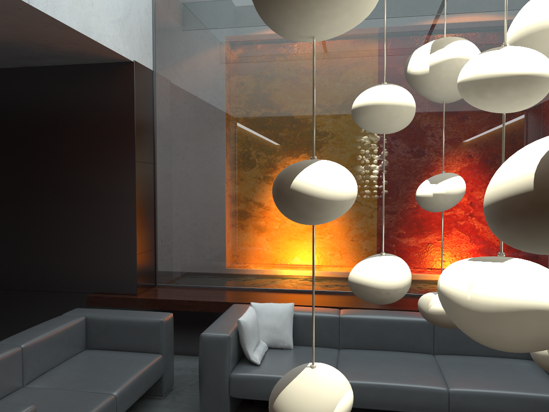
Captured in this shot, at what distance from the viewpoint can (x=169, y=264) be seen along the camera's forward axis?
5.36 meters

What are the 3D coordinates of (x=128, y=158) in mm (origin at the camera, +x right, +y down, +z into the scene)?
(-1495, -487, 4882)

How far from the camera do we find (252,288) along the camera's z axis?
5189 mm

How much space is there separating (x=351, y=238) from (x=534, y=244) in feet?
15.8

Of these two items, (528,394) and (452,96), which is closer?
(452,96)

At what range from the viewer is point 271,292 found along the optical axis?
5065 mm

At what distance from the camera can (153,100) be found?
530 centimetres

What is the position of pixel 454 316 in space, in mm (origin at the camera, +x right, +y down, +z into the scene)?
(167, 102, 440)

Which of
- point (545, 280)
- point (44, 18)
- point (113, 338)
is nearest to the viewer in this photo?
point (545, 280)

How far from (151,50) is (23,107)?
149 centimetres

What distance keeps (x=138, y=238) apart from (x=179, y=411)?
192cm

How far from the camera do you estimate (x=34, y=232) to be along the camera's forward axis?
5.11 m

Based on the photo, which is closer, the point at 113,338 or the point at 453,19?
the point at 113,338

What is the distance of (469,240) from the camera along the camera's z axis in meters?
4.78

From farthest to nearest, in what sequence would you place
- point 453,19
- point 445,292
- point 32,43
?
point 453,19 > point 32,43 > point 445,292

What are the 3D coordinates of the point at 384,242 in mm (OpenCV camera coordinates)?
(1141, 380, 4925)

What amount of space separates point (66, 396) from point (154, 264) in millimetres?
2387

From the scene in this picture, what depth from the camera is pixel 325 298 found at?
4.80m

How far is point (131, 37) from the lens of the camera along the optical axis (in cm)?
480

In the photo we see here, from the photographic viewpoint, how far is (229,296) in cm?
489

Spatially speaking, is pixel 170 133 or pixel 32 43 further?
pixel 170 133

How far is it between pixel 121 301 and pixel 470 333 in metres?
4.83

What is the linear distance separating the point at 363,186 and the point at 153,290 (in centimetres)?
252
